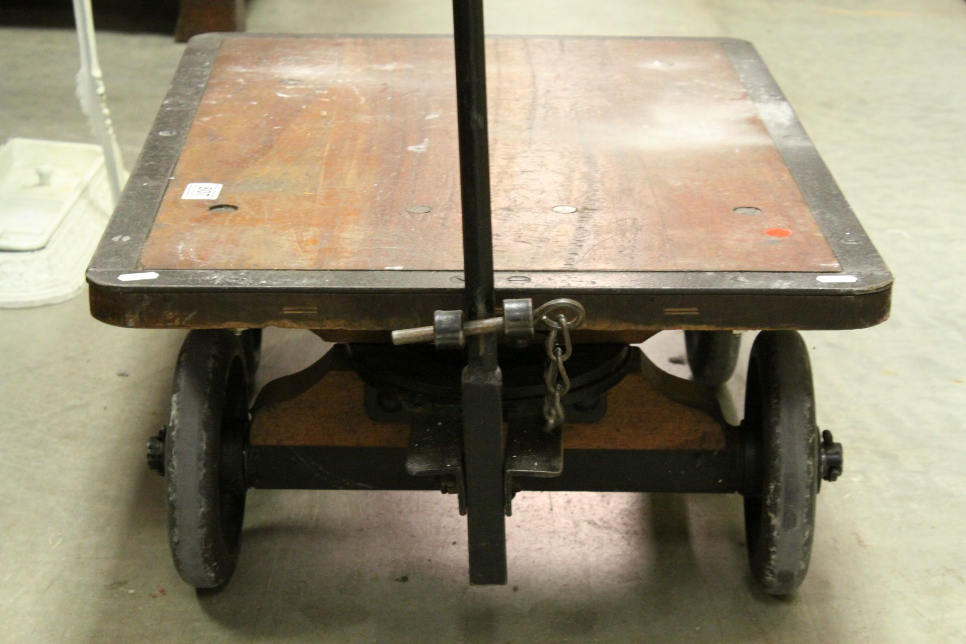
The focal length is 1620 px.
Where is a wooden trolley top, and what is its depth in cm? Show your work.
Position in the image: (563, 191)
Opposite edges: (128, 185), (841, 197)
Span in pixels = √((841 - 128)² + (197 - 185)²) = 713 px
Physical span ≈ 62.5 cm
Depth = focal length · physical span / span in pixels = 1620 · 62.5 / 713 = 142.0 cm
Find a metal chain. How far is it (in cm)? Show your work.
Position in the image: (556, 373)
Opposite edges: (550, 431), (561, 314)
Span in pixels = √((561 - 550)² + (431 - 314)²) = 118 px
Physical span ≈ 9.1 cm
Depth = focal length · physical span / span in pixels = 1620 · 9.1 / 118 = 124.9 cm
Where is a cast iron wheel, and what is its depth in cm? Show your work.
Position in the image: (780, 461)
Opposite edges: (780, 331), (780, 594)
Span in pixels = 594 - 331 = 263 px
Physical span ≈ 22.8 cm
Depth = focal length · physical span / span in pixels = 1620 · 22.8 / 263 = 140.4 cm
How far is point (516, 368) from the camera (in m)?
1.43
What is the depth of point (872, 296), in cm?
125.7
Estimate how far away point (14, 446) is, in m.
1.73
